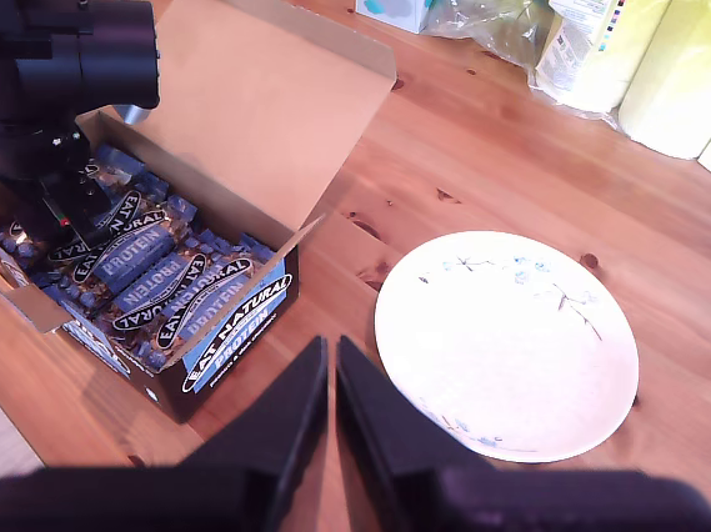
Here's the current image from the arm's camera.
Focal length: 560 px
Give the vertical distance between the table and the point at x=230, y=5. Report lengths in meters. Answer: 0.162m
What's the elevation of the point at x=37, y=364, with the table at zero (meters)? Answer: 0.000m
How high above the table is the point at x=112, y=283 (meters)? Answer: 0.039m
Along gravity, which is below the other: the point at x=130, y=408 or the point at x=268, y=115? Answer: the point at x=130, y=408
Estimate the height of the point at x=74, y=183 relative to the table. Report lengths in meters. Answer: 0.130m
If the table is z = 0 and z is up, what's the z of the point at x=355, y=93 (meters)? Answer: 0.147m
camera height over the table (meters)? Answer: 0.414m
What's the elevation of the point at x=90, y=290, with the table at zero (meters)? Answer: 0.042m
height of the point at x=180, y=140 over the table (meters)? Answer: 0.102m
